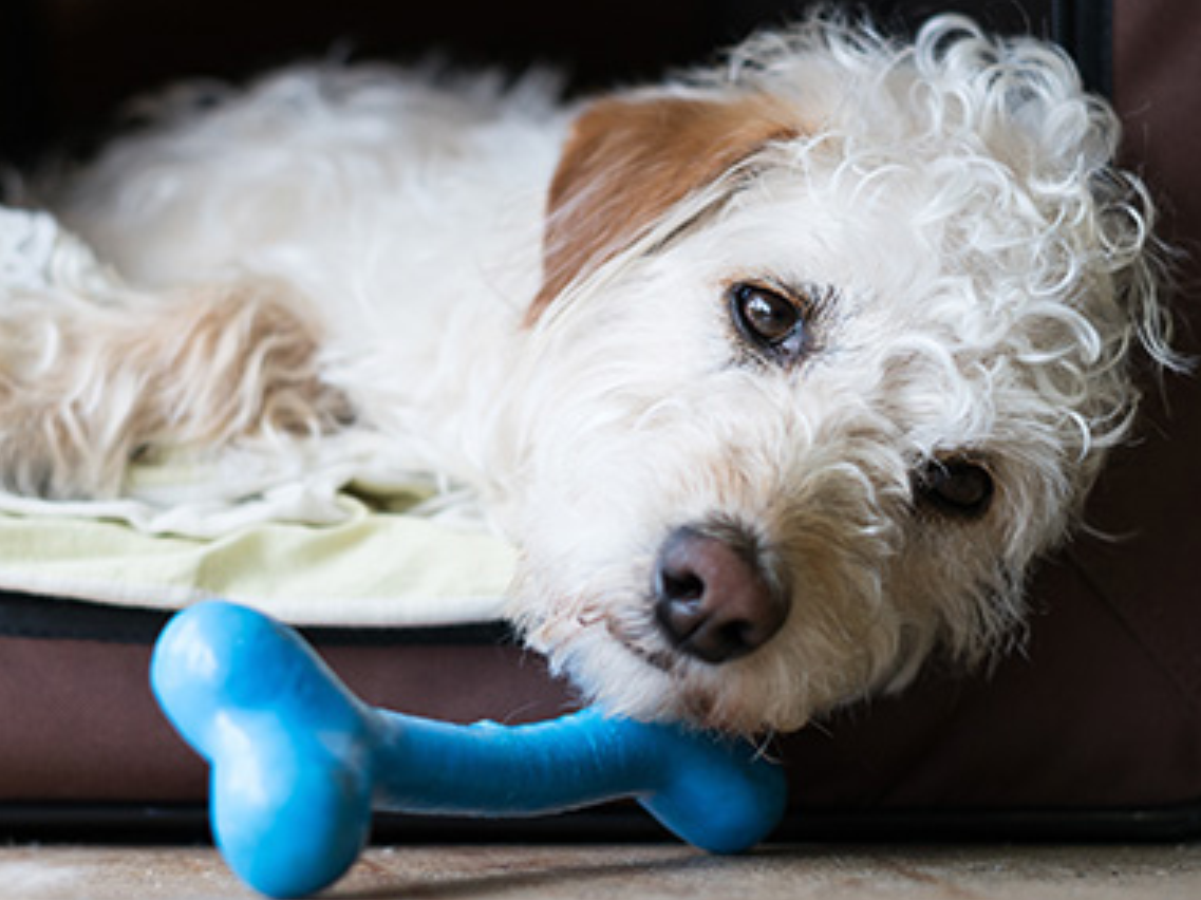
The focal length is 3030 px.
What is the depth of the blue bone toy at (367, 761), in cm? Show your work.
Edge pixels: (151, 662), (777, 829)
Real size ≈ 12.4 cm
Apparent size = √((777 − 151)² + (829 − 662)²) = 648 px
Depth = focal length × real size / apparent size = 3030 × 12.4 / 648 = 58.0 cm
